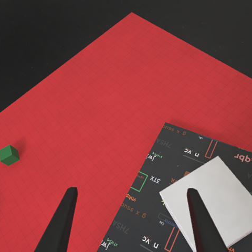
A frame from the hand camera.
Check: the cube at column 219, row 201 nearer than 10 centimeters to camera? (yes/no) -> No.
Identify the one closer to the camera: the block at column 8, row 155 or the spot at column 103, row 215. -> The spot at column 103, row 215.
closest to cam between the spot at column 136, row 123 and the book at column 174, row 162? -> The book at column 174, row 162.
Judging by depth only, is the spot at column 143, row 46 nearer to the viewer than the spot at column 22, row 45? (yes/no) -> Yes.
